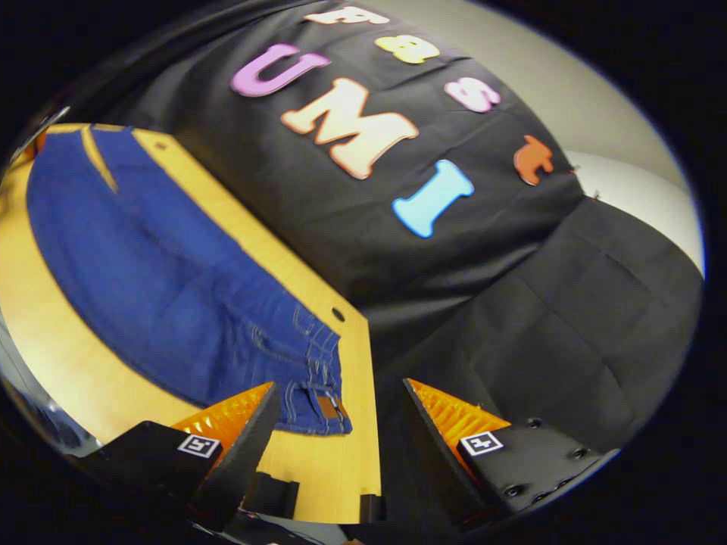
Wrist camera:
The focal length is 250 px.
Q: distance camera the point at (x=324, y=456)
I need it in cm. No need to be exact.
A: 24 centimeters.
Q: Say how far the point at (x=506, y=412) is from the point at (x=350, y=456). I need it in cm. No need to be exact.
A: 59 centimeters.
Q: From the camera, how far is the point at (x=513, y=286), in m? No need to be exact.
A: 0.82 meters.
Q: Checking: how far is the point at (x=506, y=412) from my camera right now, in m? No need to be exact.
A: 0.55 meters.
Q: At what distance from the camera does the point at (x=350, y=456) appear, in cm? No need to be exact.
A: 28 centimeters.
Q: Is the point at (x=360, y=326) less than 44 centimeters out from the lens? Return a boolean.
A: False
